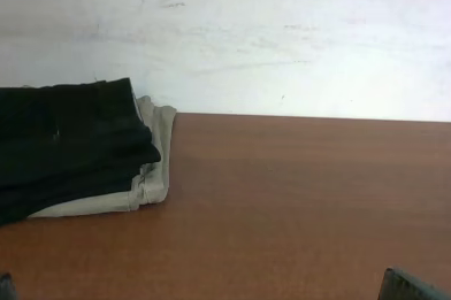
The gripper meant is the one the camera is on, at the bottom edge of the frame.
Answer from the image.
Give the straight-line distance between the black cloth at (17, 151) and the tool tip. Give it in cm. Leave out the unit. 36.8
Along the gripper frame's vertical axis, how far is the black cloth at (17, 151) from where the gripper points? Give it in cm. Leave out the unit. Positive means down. 9.8
